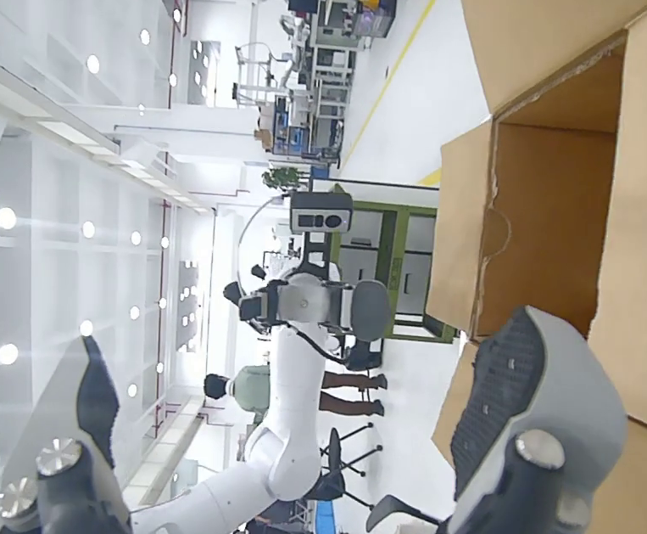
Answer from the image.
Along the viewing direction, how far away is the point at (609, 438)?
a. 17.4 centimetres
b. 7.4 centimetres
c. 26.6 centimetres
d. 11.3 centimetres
b

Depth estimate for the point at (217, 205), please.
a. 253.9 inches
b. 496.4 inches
a

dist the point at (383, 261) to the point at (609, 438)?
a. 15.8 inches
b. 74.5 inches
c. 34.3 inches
b

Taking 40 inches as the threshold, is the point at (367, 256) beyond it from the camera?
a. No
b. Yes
b

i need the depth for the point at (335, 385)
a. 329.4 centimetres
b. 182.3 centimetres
a

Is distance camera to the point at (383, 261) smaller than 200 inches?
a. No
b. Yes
b

